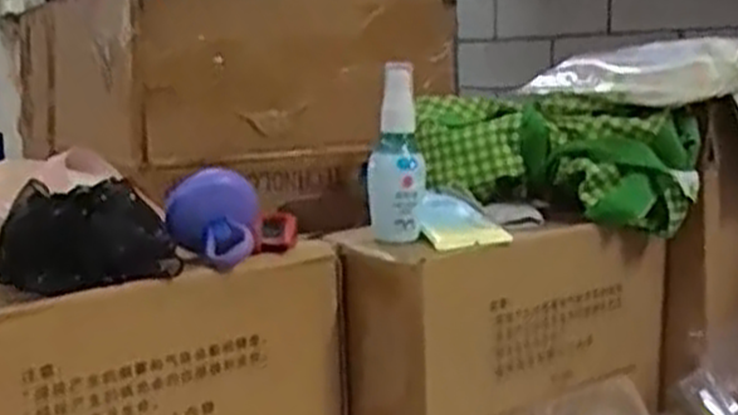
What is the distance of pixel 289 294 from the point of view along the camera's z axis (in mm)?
633

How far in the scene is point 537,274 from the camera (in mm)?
703

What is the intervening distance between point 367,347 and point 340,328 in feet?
0.079

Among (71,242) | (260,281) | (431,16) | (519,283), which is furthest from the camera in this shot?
(431,16)

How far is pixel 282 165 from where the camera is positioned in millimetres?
862

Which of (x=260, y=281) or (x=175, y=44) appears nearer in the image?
(x=260, y=281)

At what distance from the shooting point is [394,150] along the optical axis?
2.187ft

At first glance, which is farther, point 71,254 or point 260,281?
point 260,281

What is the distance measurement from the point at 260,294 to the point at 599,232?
0.277 meters

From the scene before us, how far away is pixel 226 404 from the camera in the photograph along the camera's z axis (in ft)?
2.015

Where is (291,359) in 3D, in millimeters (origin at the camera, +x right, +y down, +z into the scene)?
(-51, 100, 644)

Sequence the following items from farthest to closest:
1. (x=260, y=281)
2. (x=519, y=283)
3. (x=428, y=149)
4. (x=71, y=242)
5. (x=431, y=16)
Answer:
(x=431, y=16) → (x=428, y=149) → (x=519, y=283) → (x=260, y=281) → (x=71, y=242)

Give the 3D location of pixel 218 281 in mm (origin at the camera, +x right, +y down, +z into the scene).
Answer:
(-92, 45, 595)

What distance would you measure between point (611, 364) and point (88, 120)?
63.0 centimetres

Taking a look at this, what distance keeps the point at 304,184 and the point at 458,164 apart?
0.162m

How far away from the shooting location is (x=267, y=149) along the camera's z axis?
887 millimetres

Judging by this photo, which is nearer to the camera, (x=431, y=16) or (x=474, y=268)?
(x=474, y=268)

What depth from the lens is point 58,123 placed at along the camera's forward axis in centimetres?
110.7

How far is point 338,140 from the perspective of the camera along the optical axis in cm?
92.6

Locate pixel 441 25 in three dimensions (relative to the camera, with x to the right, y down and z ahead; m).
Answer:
(0.070, -0.175, 0.951)

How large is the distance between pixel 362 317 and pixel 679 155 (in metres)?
0.267

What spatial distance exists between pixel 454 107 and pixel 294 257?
0.246 metres

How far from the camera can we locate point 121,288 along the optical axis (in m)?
0.556
